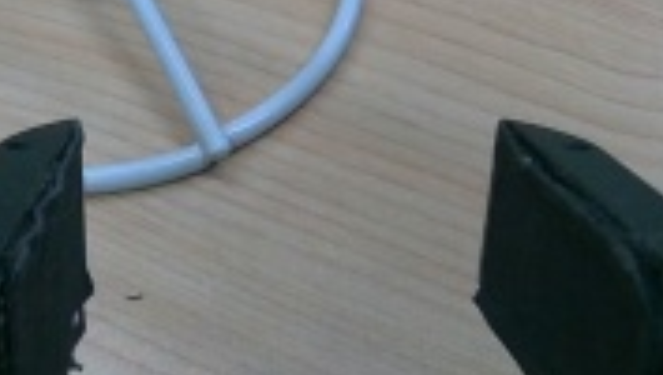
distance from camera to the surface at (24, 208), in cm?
7.6 cm
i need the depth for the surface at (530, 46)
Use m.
0.202 m
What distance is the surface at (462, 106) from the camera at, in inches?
7.5 in
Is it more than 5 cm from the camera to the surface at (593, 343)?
yep
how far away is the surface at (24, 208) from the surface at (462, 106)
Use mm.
129 mm
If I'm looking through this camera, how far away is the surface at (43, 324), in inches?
3.1 in
